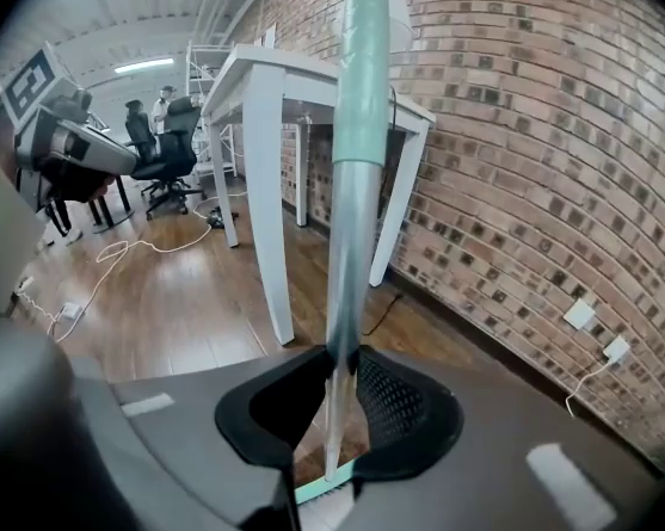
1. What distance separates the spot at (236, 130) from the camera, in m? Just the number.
1.90
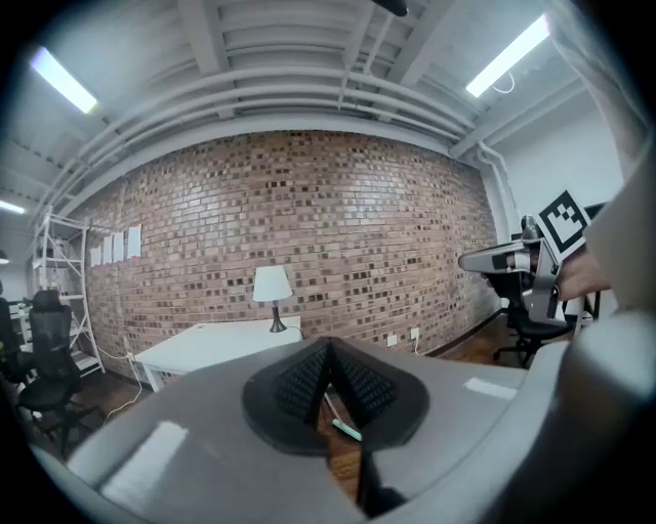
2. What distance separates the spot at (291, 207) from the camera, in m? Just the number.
1.12
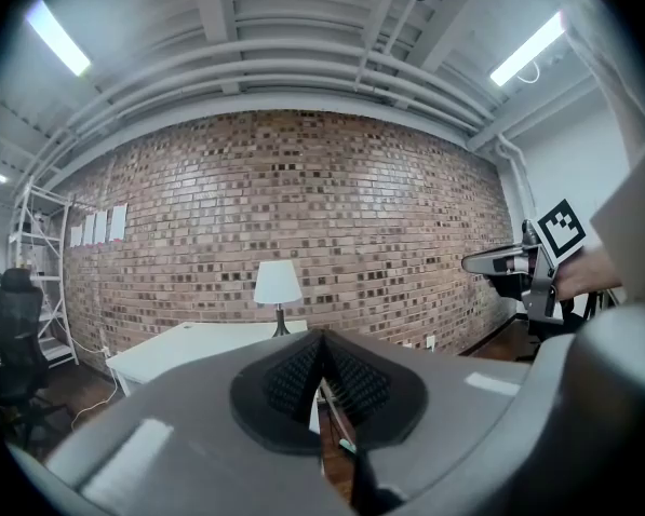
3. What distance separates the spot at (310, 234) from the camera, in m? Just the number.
1.02
